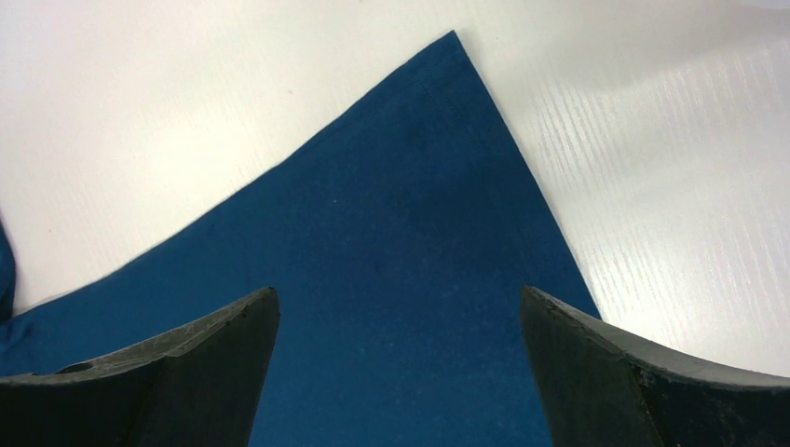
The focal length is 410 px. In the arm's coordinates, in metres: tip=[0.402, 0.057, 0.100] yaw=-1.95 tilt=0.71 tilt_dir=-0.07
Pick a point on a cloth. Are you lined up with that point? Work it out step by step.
Cloth: pixel (396, 232)
Spot straight below the gripper: (436, 256)
Offset right in the picture ≈ -0.023 m
Offset up in the picture ≈ 0.012 m
Picture right, in the arm's axes = (cos(yaw), sin(yaw)) = (cos(-1.95), sin(-1.95)) = (-0.370, -0.929)
Picture up, in the arm's axes = (-sin(yaw), cos(yaw)) = (0.929, -0.370)
Move = offset right × picture right + offset up × picture up = -0.023 × (-0.370, -0.929) + 0.012 × (0.929, -0.370) = (0.020, 0.017) m
Target = tip + move = (0.402, 0.057) + (0.020, 0.017) = (0.422, 0.074) m
Distance to move = √(0.020² + 0.017²) = 0.026 m
Lined up (within 0.02 m)? 0.026 ≥ 0.02, so no
